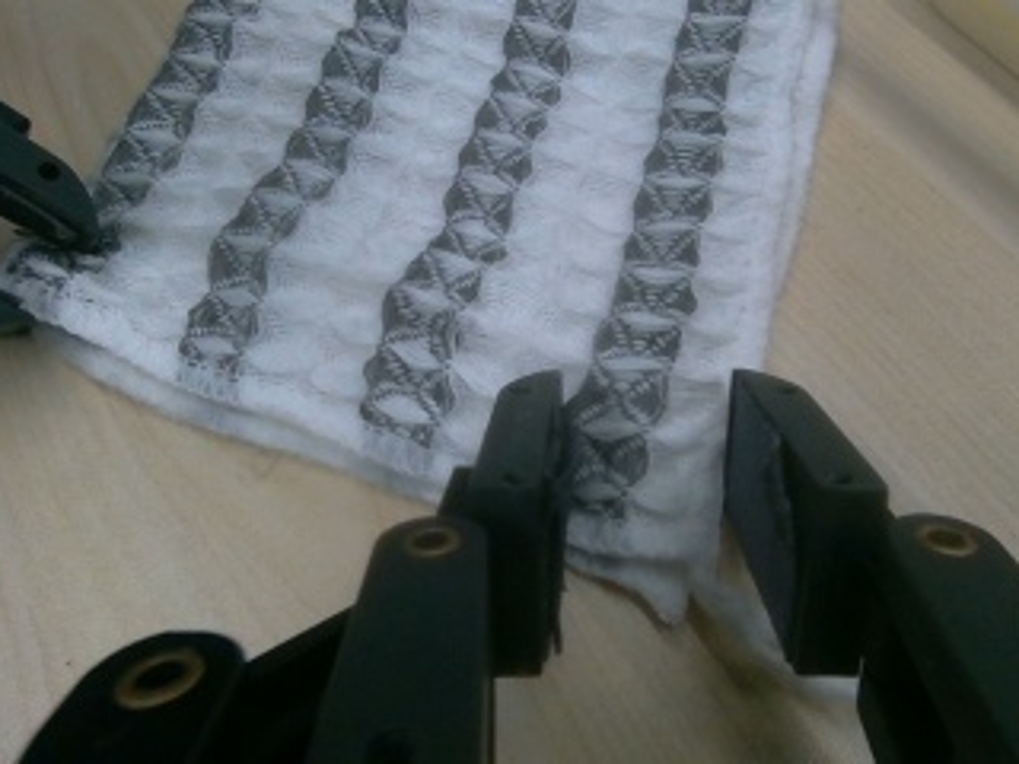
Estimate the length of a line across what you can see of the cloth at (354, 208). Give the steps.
Physical size ≈ 13.4 cm
Endpoints: (113, 147), (770, 315)
Size in pixels = √((770 - 113)² + (315 - 147)²) = 678 px
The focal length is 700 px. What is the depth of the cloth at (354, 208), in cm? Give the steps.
Depth = focal length · physical size / size in pixels = 700 · 13.4 / 678 = 13.8 cm
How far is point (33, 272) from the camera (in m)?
0.126
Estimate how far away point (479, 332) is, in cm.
11.8
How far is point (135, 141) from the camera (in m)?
0.140
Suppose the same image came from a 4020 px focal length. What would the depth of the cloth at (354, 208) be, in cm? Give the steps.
Depth = focal length · physical size / size in pixels = 4020 · 13.4 / 678 = 79.5 cm
